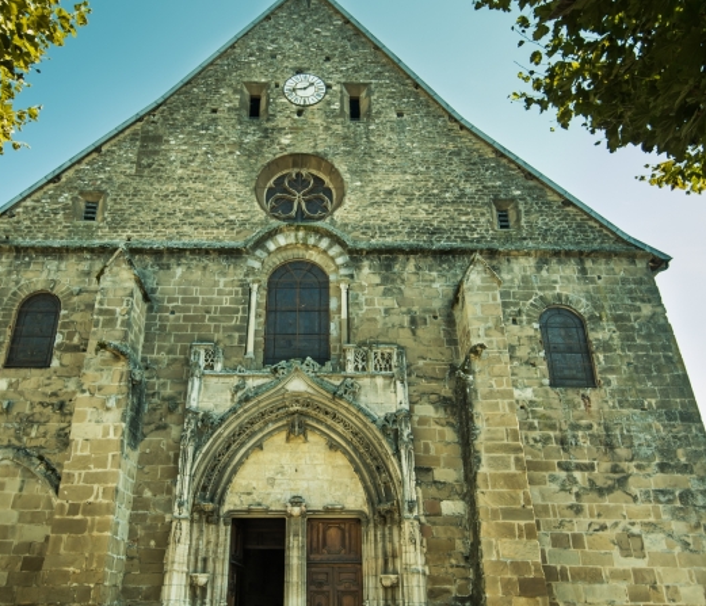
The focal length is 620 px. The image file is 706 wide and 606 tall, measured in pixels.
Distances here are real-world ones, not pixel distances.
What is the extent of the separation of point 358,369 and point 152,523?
4176mm

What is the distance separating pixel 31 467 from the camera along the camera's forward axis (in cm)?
959

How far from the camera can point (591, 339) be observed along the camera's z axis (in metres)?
11.5

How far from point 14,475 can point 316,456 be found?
4.95 m

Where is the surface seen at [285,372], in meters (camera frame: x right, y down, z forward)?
(-1.15, 1.17, 10.39)

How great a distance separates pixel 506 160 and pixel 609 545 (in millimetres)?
7506

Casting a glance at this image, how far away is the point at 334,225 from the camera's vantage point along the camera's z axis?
12.3m

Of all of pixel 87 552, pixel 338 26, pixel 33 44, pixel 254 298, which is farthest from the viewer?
pixel 338 26

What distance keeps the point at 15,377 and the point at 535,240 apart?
990 cm

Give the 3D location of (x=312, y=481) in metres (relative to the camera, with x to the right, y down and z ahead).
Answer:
(-0.68, 2.95, 10.17)

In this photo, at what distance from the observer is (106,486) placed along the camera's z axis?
877 centimetres

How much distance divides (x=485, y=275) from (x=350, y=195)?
333 centimetres

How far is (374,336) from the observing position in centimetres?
1121

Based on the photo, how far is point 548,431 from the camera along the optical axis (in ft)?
34.9

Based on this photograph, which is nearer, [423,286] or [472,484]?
[472,484]

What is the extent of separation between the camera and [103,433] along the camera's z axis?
29.9 feet

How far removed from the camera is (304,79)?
14.1 m

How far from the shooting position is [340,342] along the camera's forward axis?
11197 mm

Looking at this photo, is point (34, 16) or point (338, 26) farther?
point (338, 26)

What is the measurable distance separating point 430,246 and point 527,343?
2511 millimetres

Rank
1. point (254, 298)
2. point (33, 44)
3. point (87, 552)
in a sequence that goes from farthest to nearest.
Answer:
point (254, 298) > point (87, 552) > point (33, 44)

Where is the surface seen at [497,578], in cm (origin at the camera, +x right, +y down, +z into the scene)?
(197, 379, 870)

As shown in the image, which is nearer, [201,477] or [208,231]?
[201,477]
